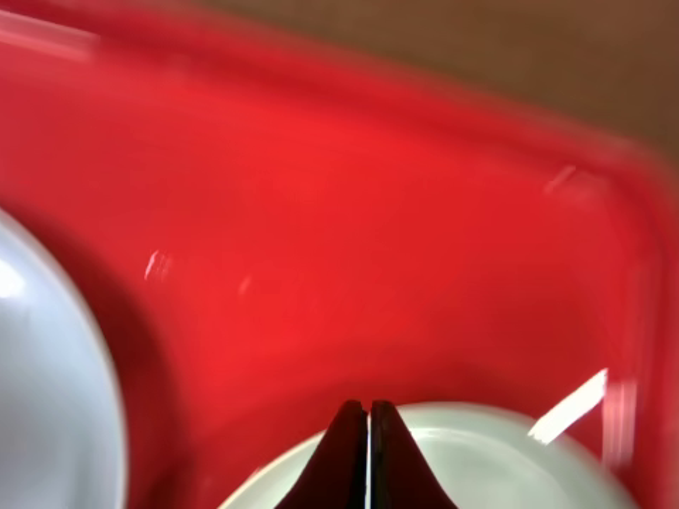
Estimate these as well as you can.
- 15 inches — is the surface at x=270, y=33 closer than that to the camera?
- Yes.
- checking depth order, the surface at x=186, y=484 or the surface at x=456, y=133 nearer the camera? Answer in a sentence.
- Between the surface at x=186, y=484 and the surface at x=456, y=133, the lens is nearest to the surface at x=186, y=484.
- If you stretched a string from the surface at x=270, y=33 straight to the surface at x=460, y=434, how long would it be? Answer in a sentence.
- The surface at x=460, y=434 lies at a distance from the surface at x=270, y=33 of about 7.0 inches.
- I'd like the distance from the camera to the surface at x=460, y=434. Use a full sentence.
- The distance from the camera to the surface at x=460, y=434 comes out to 7.0 inches.
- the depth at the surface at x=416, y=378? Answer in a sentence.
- The estimated depth of the surface at x=416, y=378 from the camera is 7.0 inches.
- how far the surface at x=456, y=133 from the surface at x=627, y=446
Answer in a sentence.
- The straight-line distance between the surface at x=456, y=133 and the surface at x=627, y=446 is 6.1 inches.
